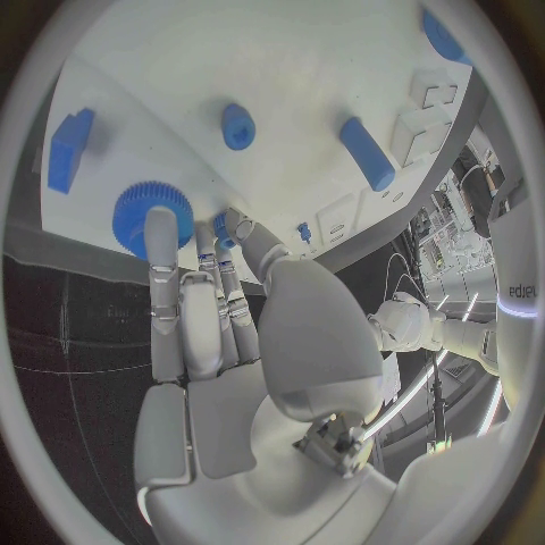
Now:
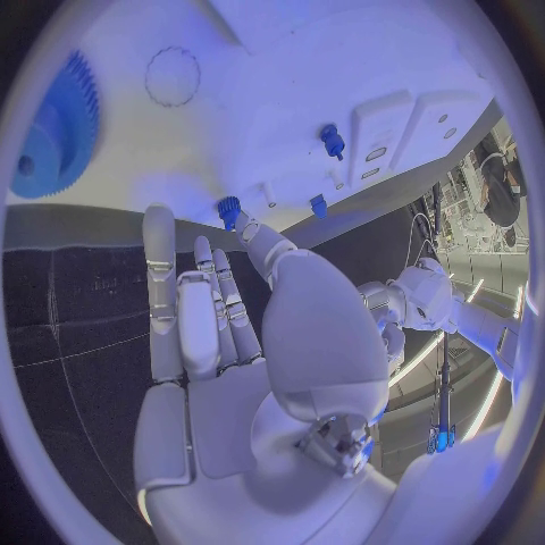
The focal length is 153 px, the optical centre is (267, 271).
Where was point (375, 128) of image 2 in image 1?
[331, 219]
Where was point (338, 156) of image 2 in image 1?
[307, 241]
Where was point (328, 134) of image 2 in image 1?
[302, 228]
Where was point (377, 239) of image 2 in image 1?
[362, 277]
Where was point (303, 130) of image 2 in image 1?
[287, 228]
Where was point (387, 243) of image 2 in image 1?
[372, 280]
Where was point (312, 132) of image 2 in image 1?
[293, 228]
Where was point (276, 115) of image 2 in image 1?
[273, 226]
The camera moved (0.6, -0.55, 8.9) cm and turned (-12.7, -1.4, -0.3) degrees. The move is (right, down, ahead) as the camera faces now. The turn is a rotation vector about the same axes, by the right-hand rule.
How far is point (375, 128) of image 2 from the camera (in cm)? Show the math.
Same point in image 1: (331, 219)
Lens distortion: too large to triangulate
Estimated depth ≈ 8.3 cm
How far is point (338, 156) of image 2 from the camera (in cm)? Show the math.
Same point in image 1: (307, 241)
Lens distortion: too large to triangulate
Estimated depth ≈ 9.2 cm
